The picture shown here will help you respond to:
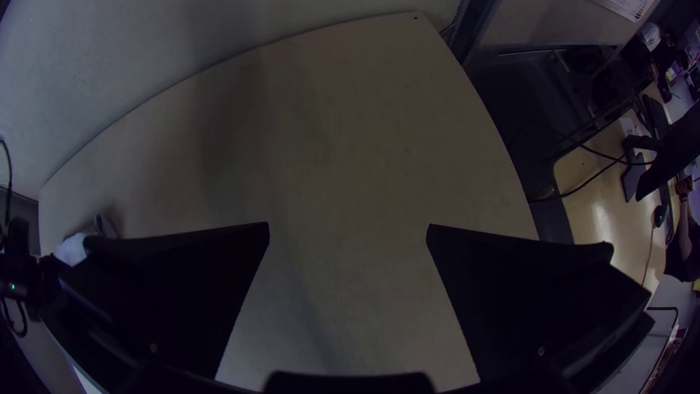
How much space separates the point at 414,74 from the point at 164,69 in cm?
42.0

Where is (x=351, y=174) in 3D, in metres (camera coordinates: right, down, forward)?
(0.004, 0.010, 0.299)

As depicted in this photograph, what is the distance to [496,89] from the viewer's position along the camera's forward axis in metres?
1.346

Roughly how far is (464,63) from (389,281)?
58.8 cm

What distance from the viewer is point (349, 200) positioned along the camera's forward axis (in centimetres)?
29.1

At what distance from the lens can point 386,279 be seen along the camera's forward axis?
0.864 ft

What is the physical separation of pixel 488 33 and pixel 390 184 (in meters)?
0.493

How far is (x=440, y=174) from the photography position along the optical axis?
296 millimetres

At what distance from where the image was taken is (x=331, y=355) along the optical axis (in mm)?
236

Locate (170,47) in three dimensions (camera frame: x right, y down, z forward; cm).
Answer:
(-28.7, -19.2, 29.3)

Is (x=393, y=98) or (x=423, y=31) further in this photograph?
(x=423, y=31)

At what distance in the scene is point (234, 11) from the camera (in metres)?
0.292

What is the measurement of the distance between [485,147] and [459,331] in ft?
0.804

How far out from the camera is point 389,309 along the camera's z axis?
0.828ft

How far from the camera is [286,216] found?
0.938 feet

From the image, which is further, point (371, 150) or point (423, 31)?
point (423, 31)

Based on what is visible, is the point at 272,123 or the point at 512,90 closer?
the point at 272,123
